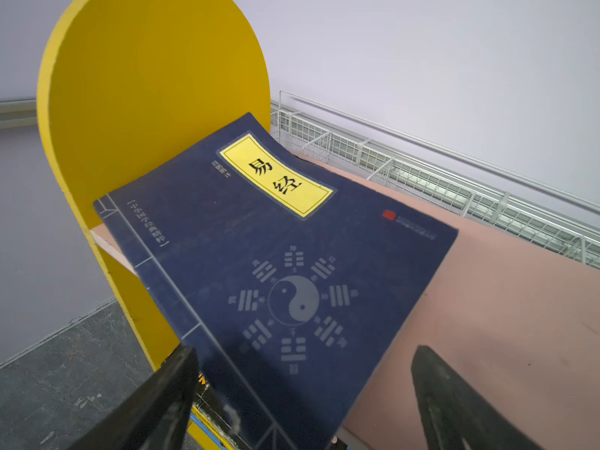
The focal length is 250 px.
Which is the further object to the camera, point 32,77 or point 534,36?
point 32,77

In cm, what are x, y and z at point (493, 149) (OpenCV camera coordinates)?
(23.7, -8.8, 30.2)

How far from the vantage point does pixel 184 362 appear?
8.6 cm

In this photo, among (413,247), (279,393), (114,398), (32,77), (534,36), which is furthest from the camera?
(114,398)

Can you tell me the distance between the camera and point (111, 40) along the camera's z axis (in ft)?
0.46

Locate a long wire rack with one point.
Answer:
(486, 203)

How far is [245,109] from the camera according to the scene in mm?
250

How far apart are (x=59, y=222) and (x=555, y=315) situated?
66.9 cm

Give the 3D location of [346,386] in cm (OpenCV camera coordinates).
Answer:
(1.9, 6.0, 10.1)

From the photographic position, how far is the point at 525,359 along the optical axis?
13.6cm

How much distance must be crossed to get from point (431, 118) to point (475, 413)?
35.0cm

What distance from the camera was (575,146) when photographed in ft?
0.84

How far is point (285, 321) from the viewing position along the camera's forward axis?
117 mm

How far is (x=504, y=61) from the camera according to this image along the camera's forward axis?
264mm

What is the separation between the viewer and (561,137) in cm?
25.9

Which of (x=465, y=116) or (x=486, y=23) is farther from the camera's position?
(x=465, y=116)

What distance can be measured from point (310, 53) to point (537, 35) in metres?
0.29

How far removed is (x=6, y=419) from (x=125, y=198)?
52.5 cm
